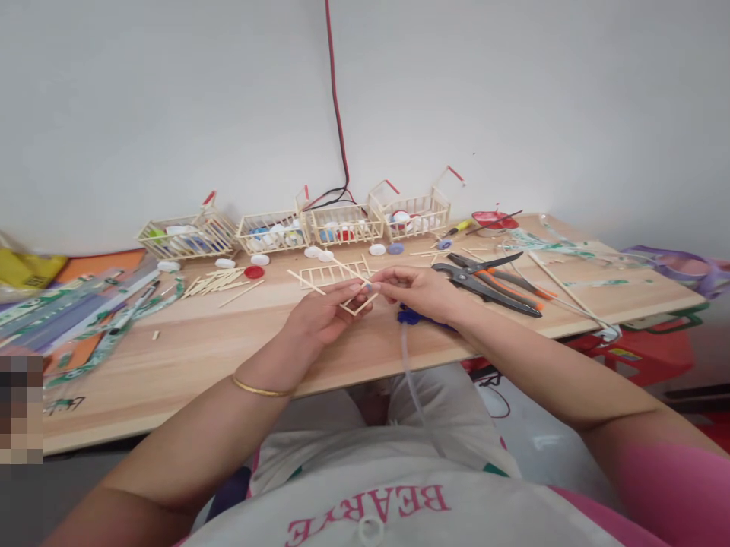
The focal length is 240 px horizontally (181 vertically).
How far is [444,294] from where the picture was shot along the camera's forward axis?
0.279 metres

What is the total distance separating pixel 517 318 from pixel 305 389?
34.0 centimetres

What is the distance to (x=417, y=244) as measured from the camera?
530 mm

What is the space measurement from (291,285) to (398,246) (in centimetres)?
22.9

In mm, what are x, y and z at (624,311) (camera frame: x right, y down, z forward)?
(429, 84, 404)

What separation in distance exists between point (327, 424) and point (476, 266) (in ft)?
1.524

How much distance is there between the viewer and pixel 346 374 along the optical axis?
12.06 inches

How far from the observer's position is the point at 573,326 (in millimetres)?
379

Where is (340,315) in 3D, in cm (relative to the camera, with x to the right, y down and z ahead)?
(-3.3, 7.6, 32.7)

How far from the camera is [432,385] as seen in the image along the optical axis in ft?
1.558

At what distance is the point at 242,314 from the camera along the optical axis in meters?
0.373

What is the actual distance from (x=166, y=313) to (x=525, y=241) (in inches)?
28.13

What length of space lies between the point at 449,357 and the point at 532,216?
541 mm

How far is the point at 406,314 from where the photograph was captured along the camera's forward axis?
356 millimetres

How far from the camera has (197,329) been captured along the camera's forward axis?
349 millimetres

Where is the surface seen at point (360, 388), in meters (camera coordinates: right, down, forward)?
(-0.019, 0.601, 0.953)

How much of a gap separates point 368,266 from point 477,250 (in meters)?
0.243

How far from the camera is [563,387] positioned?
0.245 m
